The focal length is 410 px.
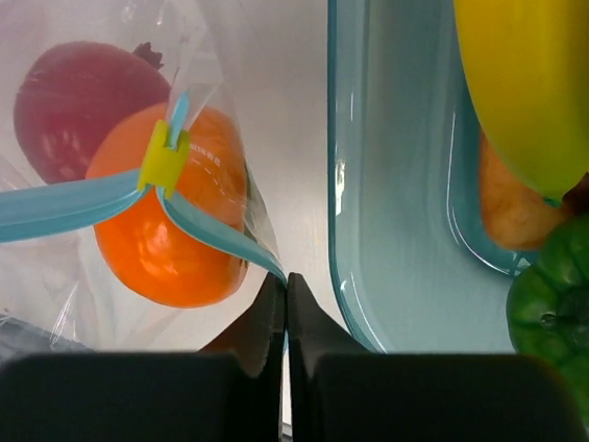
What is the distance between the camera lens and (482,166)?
18.9 centimetres

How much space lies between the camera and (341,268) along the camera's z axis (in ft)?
0.550

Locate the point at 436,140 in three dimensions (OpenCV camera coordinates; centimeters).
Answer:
(7.4, -4.2, 21.3)

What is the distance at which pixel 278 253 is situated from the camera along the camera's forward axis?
11.23 inches

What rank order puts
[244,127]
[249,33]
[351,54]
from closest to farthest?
1. [351,54]
2. [249,33]
3. [244,127]

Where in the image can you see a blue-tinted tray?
[370,182]

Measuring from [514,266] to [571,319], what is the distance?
71 mm

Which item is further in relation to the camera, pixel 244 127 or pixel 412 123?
pixel 244 127

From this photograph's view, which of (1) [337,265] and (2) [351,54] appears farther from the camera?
(1) [337,265]

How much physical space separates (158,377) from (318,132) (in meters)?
0.223

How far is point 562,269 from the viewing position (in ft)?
0.498

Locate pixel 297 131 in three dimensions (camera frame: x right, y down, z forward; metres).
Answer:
(0.002, -0.054, 0.250)

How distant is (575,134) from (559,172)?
13 mm

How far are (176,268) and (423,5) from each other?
6.60 inches

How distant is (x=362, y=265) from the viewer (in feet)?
0.544

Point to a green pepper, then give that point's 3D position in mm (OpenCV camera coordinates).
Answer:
(568, 319), at (100, 36, 148)

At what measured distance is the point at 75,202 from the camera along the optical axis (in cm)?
10.5

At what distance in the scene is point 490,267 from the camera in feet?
0.726

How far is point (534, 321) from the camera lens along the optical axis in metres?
0.161
